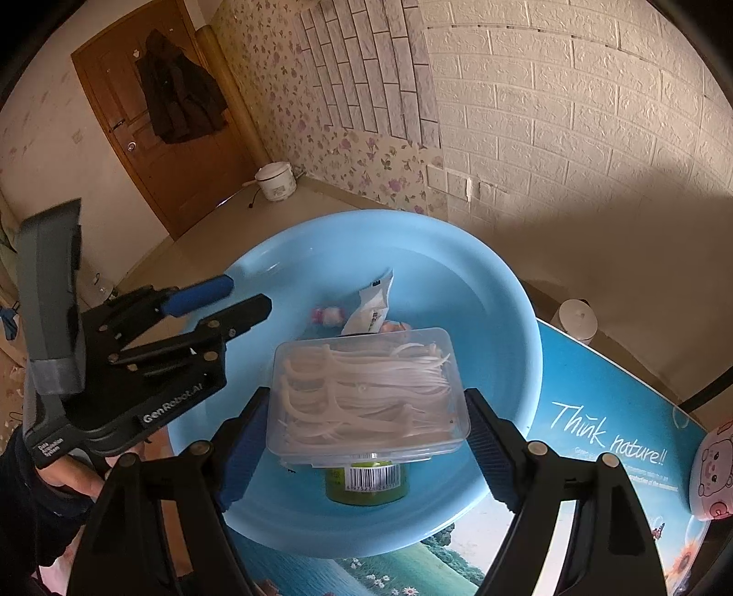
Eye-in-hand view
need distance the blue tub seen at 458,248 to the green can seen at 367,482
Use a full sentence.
The blue tub seen at 458,248 and the green can seen at 367,482 sit about 16 centimetres from each other.

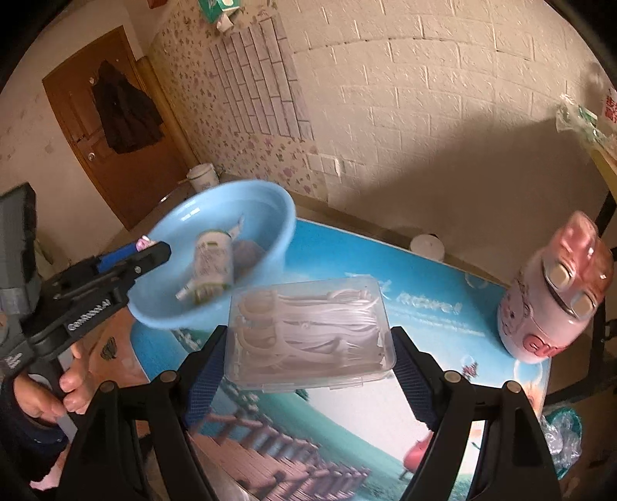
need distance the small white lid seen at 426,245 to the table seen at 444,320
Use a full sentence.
The small white lid seen at 426,245 and the table seen at 444,320 sit about 55 centimetres from each other.

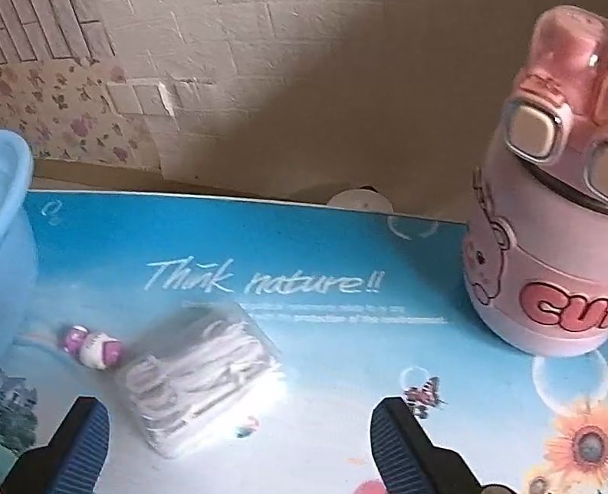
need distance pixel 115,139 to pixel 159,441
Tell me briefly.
Pixel 115,139 and pixel 159,441 sit about 109 centimetres from each other.

